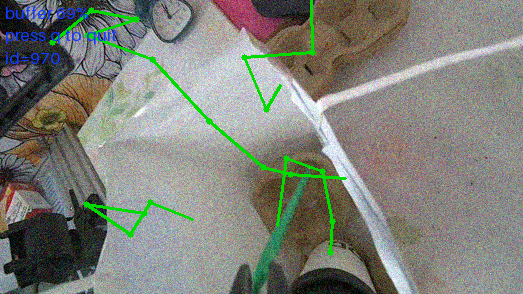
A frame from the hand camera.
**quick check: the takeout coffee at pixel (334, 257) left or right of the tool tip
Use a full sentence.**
To bring the tool in line with the takeout coffee at pixel (334, 257), nudge it right.

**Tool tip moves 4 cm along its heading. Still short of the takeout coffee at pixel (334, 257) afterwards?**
Yes.

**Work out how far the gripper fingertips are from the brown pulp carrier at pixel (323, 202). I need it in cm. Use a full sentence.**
The gap between the jaw tips and the brown pulp carrier at pixel (323, 202) is about 25.8 cm.

